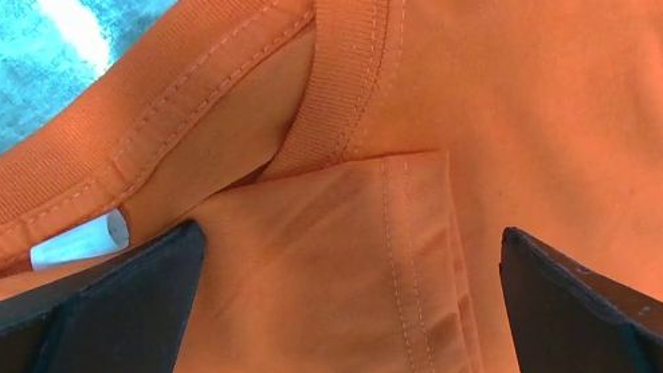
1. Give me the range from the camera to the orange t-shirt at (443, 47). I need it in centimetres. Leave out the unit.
14.4
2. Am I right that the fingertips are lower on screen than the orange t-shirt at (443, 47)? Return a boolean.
true
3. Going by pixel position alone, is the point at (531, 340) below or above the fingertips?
below
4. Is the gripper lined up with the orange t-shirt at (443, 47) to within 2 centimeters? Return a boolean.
false
